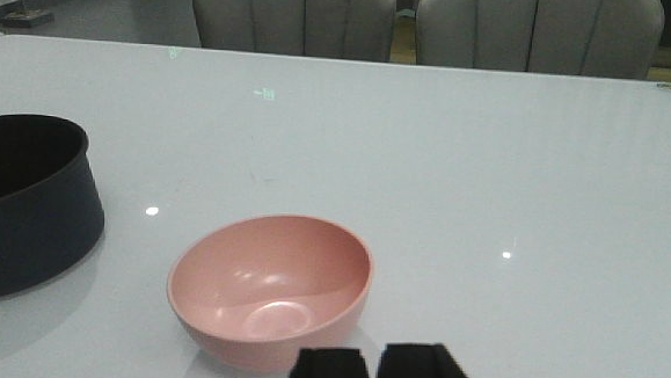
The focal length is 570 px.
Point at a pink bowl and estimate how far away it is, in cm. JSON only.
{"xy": [271, 286], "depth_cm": 43.6}
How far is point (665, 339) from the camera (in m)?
0.41
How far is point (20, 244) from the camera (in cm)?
42.8
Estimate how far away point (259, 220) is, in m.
0.43
